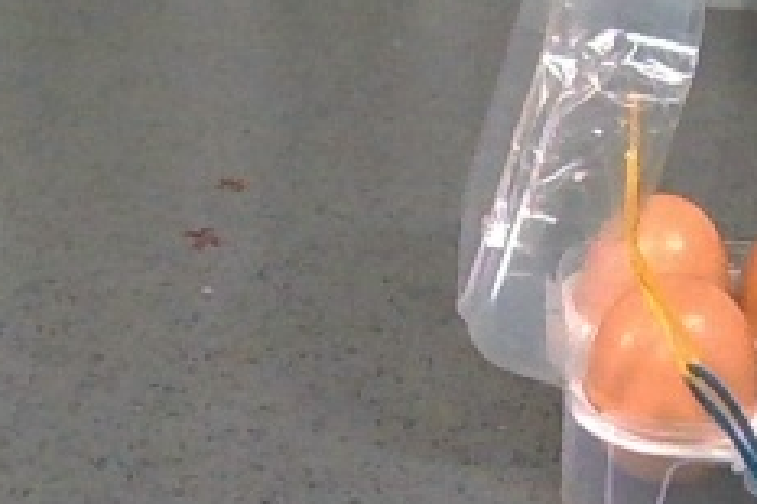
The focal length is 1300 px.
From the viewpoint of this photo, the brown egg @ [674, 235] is 13.7 inches away.
